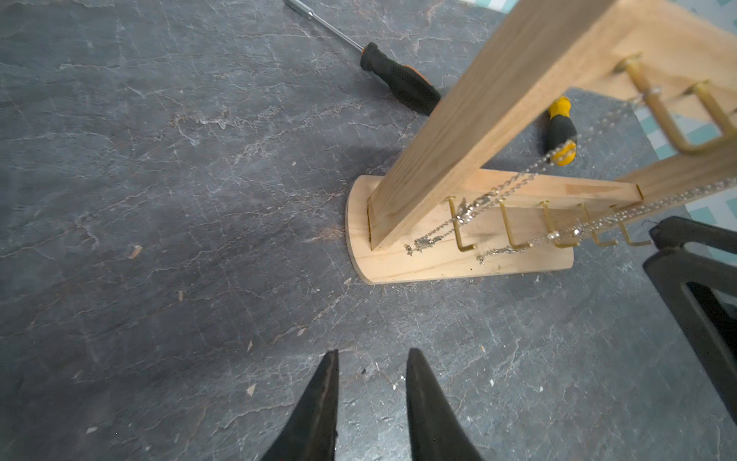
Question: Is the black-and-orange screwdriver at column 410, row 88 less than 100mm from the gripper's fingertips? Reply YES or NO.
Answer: NO.

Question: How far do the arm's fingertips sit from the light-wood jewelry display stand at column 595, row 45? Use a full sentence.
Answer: The Euclidean distance from the gripper fingertips to the light-wood jewelry display stand at column 595, row 45 is 0.112m.

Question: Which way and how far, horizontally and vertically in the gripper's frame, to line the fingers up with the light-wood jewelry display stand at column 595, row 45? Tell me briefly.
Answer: Move 0.055m right and 0.096m up.

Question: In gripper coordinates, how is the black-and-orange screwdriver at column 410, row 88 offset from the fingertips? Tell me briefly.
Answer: It's 0.040m right, 0.084m up and 0.231m forward in the gripper's frame.

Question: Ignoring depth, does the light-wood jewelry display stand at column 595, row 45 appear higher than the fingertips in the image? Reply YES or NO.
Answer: YES.

